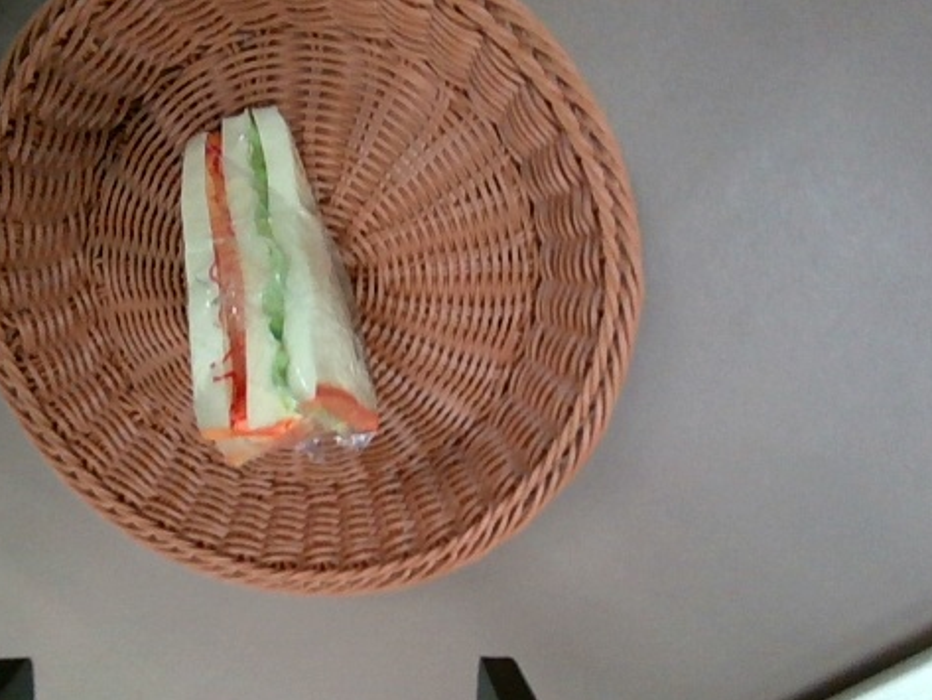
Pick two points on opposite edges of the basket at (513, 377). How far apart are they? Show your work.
Real size: about 28.9 cm
Opposite edges: (27, 431), (572, 68)
Size in pixels = sqrt((572 - 27)^2 + (431 - 68)^2) = 655 px
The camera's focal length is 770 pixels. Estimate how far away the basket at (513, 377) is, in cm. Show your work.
Depth = focal length * real size / size in pixels = 770 * 28.9 / 655 = 34.0 cm
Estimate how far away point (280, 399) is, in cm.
25.8
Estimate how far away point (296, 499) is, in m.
0.399
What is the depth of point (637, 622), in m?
0.411
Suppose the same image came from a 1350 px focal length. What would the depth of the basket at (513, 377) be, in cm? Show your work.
Depth = focal length * real size / size in pixels = 1350 * 28.9 / 655 = 59.6 cm
